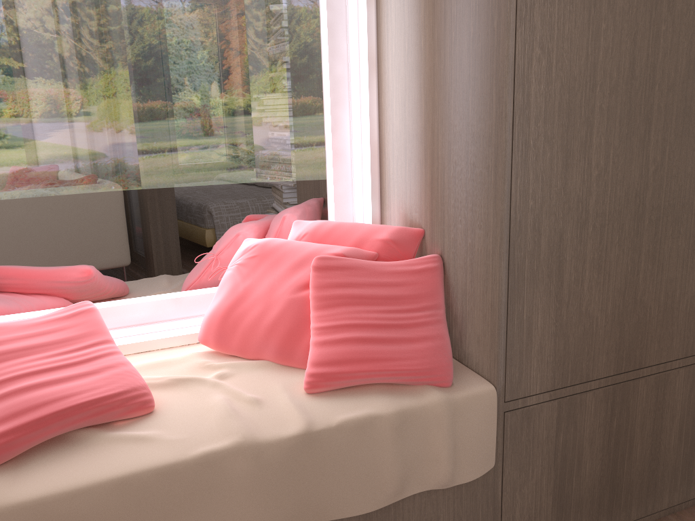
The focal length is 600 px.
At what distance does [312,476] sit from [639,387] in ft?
2.97

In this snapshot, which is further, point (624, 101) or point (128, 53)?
point (128, 53)

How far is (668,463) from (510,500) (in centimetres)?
54

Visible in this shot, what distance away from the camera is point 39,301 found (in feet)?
5.37

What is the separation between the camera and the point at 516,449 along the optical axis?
1.44m

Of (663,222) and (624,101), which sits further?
(663,222)

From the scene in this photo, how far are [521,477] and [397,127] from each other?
967 millimetres

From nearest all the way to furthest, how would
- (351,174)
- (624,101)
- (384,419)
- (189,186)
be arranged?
(384,419) → (624,101) → (189,186) → (351,174)

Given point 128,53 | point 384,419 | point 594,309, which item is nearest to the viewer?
point 384,419

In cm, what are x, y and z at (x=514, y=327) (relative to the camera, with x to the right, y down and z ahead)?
(38, 15, 136)

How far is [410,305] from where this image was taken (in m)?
1.44

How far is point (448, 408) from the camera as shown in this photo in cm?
131

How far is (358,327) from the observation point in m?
1.40

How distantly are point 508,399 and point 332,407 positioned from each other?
42 centimetres

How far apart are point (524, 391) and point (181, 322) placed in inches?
38.0

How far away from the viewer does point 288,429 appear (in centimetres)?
121

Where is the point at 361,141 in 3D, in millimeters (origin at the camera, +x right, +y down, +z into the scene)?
(42, -364, 1837)

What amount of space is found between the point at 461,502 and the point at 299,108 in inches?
46.0

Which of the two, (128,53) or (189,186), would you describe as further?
(189,186)

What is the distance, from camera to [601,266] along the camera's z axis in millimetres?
1427

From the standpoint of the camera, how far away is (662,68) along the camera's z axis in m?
1.37

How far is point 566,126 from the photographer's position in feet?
4.28

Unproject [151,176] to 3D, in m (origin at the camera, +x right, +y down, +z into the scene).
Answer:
(-0.55, -0.23, 1.68)
